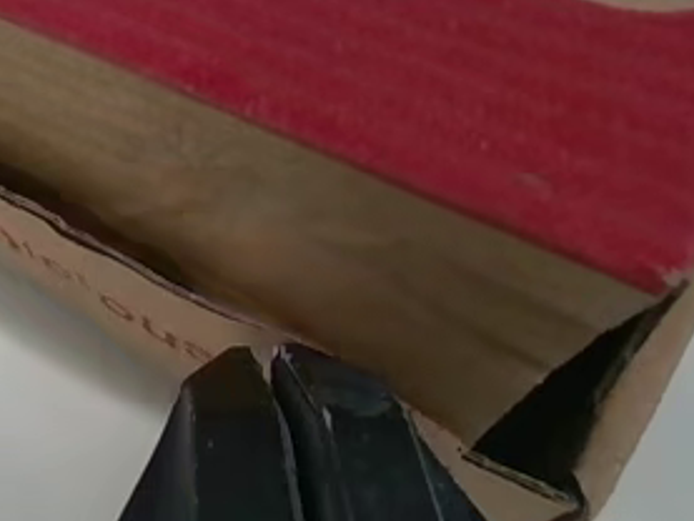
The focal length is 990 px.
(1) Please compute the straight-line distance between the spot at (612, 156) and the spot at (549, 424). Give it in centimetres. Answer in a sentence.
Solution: The spot at (549, 424) lies at a distance from the spot at (612, 156) of about 3.3 cm.
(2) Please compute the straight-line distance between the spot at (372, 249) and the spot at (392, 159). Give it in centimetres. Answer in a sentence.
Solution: The spot at (392, 159) lies at a distance from the spot at (372, 249) of about 1.1 cm.
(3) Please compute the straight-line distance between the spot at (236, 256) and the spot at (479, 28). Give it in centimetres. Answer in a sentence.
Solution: The spot at (479, 28) lies at a distance from the spot at (236, 256) of about 3.2 cm.
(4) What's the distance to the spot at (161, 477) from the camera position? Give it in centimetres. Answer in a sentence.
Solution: In this image, the depth of the spot at (161, 477) is roughly 7.5 cm.
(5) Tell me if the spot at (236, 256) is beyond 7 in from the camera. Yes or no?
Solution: No
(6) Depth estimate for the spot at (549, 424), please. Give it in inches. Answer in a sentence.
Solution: The spot at (549, 424) has a depth from the camera of 4.0 in.
